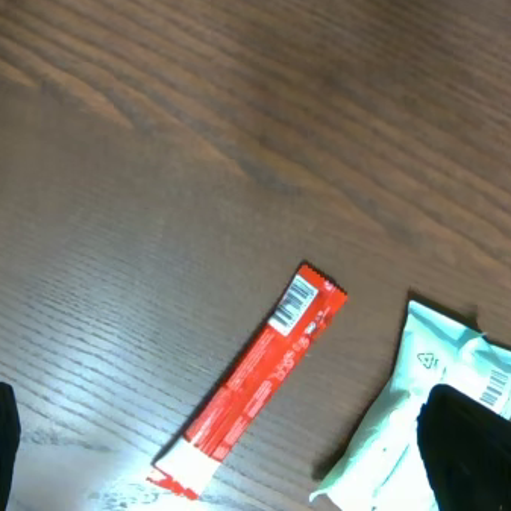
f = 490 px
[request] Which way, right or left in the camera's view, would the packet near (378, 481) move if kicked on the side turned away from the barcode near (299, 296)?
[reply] Left
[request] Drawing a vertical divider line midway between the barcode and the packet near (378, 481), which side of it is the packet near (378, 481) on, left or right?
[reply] Right
